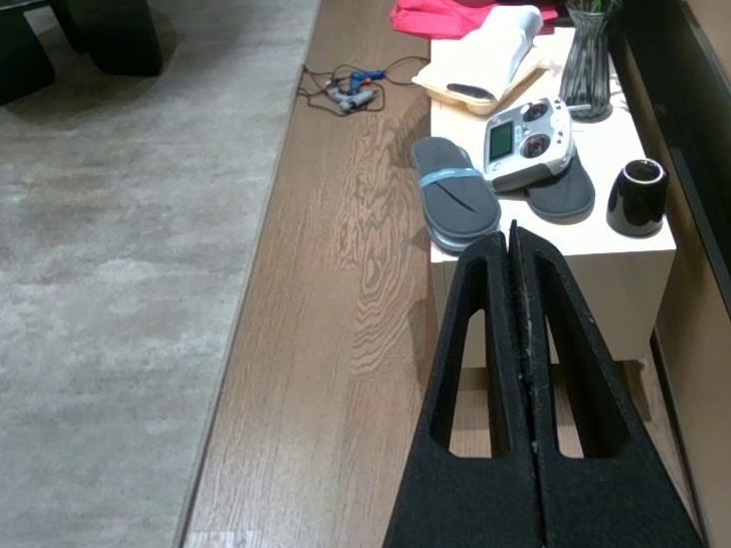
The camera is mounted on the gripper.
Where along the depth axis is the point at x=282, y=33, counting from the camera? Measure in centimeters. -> 235
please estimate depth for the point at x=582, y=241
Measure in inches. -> 39
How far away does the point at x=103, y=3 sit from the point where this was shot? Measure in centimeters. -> 208
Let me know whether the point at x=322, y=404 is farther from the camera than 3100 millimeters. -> no
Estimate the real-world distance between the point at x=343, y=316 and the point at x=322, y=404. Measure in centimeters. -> 22
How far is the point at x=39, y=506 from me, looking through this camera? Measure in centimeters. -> 127
